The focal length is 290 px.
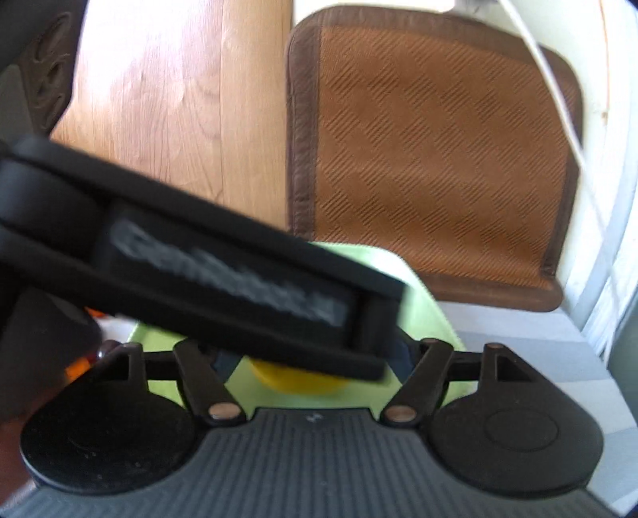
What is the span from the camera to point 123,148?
14.94 inches

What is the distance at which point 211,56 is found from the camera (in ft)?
0.990

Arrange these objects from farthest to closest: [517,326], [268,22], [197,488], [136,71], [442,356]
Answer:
[136,71]
[268,22]
[517,326]
[442,356]
[197,488]

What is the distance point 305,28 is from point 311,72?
0.178ft

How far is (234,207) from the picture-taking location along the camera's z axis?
39.2cm

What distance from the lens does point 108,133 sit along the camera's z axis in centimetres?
37.3

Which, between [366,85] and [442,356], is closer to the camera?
[442,356]

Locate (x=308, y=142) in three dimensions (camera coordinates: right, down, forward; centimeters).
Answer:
(-0.3, -12.8, 32.0)

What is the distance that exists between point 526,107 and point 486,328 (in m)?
0.252

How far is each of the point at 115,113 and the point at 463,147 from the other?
496 mm

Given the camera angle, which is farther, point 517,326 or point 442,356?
point 517,326

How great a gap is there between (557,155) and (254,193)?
40.1 centimetres

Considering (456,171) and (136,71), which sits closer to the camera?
(456,171)

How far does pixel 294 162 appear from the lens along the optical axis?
33.6 centimetres

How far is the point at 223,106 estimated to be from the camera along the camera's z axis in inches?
13.04

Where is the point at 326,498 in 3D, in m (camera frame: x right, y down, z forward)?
(0.002, 0.038, 0.035)

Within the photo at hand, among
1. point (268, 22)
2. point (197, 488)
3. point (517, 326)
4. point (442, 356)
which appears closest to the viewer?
point (197, 488)

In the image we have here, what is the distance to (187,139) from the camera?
1.180 ft

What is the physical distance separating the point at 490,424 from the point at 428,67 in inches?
12.59

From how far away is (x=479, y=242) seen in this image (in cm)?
33.0

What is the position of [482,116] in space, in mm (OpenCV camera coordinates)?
(188, -153, 263)

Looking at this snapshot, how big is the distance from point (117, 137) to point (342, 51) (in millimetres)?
362

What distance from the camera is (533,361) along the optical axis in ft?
0.633
